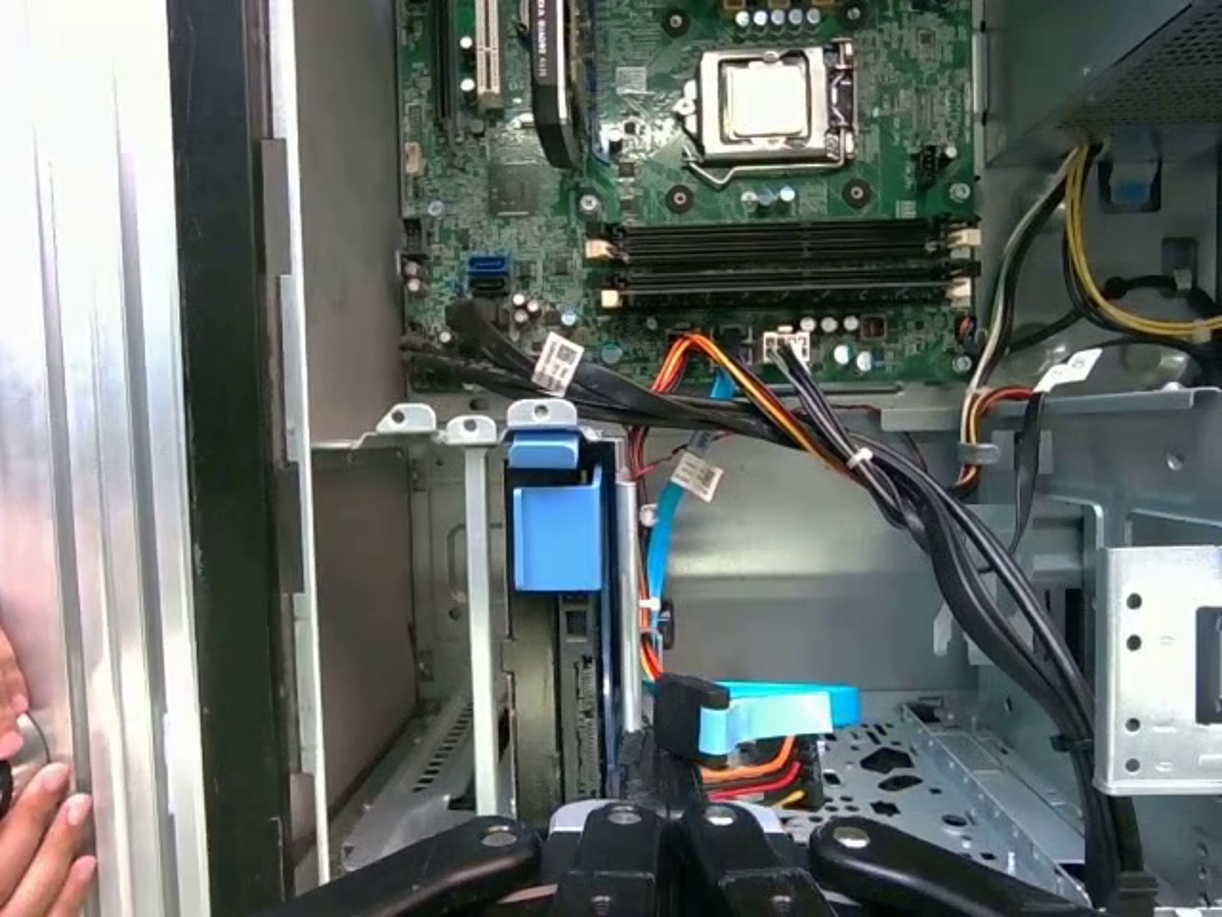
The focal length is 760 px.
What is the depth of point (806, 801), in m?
0.19
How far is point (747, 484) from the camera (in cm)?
34.4
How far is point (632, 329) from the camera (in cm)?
32.4
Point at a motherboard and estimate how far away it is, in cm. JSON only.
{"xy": [634, 172], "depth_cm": 32.1}
